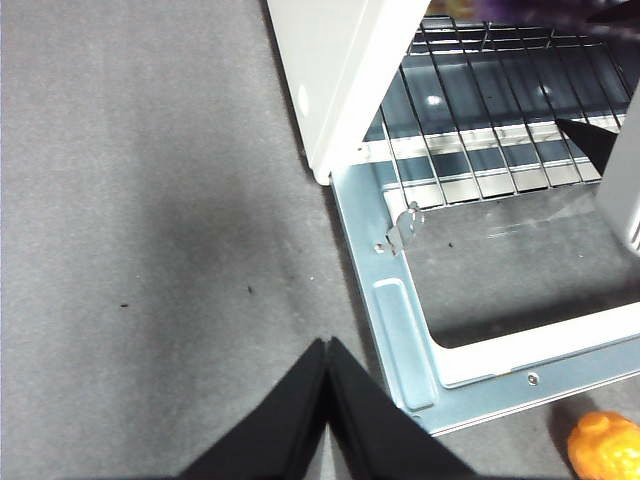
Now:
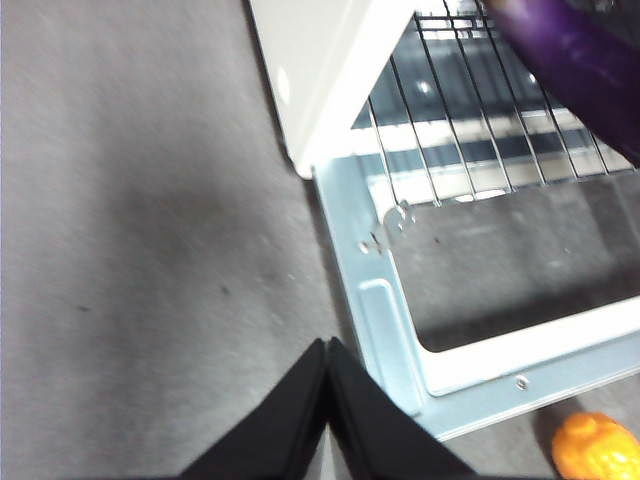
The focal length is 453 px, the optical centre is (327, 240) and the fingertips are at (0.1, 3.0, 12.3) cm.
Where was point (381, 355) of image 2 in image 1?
[396, 349]
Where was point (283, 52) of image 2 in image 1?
[302, 70]
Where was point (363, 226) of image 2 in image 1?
[378, 229]
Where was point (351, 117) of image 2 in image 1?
[363, 126]
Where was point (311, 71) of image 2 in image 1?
[326, 86]
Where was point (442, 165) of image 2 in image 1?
[452, 173]
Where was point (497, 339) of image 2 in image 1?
[509, 337]
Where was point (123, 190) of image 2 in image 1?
[159, 198]
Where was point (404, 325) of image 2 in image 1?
[417, 322]
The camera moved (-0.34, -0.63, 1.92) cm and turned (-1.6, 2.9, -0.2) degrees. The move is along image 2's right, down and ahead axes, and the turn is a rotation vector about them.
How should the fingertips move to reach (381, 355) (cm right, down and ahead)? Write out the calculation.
In image 1: (396, 349)
Lens distortion: small
Without the rotation = (396, 349) rotated by (1.6, -2.9, 0.2) degrees = (372, 335)
Shift in y = 335 − 355 = -20 px
Pixels from centre = 335 − 240 = 95 px
Depth = (focal length × move down − pixels from centre × move ahead) ÷ shift = (453 × (-0.63) − 95 × 1.92) ÷ (-20) = (-285.39 − 182.4) ÷ (-20) = -467.79 ÷ (-20) = 23.4 cm
Right of the camera = (x − centre x) × depth ÷ focal length = (381 − 327) × 23.4 ÷ 453 = 2.8 cm
Down from the camera = (y − centre y) × depth ÷ focal length = (355 − 240) × 23.4 ÷ 453 = 5.9 cm
Offset = (right, down, depth) − fingertips = (2.8, 5.9, 23.4) − (0.1, 3.0, 12.3) = (2.7, 2.9, 11.1) cm
If I closed now, would that point be between the fingertips? no
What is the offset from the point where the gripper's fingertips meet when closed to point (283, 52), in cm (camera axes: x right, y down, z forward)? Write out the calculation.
In image 1: (302, 70)
Lens distortion: small
Without the rotation = (302, 70) rotated by (1.6, -2.9, 0.2) degrees = (279, 55)
Shift in x = 279 − 283 = -4 px, too small to triangulate
Depth ≈ 25.7 cm
Right of the camera = (x − centre x) × depth ÷ focal length = (283 − 327) × 25.7 ÷ 453 = -2.5 cm
Down from the camera = (y − centre y) × depth ÷ focal length = (52 − 240) × 25.7 ÷ 453 = -10.7 cm
Offset = (right, down, depth) − fingertips = (-2.5, -10.7, 25.7) − (0.1, 3.0, 12.3) = (-2.6, -13.7, 13.4) cm
If I closed now, would that point be between the fingertips? no
